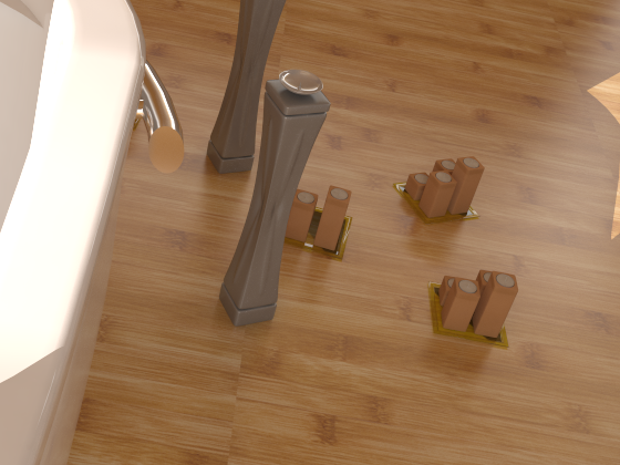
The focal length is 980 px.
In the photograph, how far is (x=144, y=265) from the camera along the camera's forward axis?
179 centimetres

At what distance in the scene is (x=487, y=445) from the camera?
64.7 inches

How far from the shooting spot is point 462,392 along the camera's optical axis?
67.8 inches

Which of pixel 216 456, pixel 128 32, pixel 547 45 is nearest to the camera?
pixel 128 32

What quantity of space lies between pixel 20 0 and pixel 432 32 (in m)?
1.81

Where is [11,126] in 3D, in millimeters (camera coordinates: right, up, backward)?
(-381, 134, -1233)

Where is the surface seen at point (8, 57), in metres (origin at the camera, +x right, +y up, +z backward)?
(-0.38, 0.22, -1.20)

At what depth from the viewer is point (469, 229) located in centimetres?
209

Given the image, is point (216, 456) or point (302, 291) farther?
point (302, 291)

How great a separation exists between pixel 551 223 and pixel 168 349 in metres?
0.96

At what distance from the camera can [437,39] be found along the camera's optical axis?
2.77m

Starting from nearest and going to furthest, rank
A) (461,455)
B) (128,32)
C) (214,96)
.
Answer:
(128,32) < (461,455) < (214,96)

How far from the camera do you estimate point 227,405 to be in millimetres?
1584

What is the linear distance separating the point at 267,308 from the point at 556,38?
64.4 inches

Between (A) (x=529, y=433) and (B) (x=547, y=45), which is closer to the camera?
(A) (x=529, y=433)

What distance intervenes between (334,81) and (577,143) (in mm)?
627

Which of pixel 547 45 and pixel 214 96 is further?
pixel 547 45

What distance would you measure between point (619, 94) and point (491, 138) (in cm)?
56

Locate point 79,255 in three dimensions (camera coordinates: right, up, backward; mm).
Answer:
(-203, -20, -860)

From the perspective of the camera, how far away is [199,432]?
153 cm

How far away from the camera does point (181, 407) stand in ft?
5.12

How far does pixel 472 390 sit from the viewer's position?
1.73 meters

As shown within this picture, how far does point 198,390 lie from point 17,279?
2.60 feet
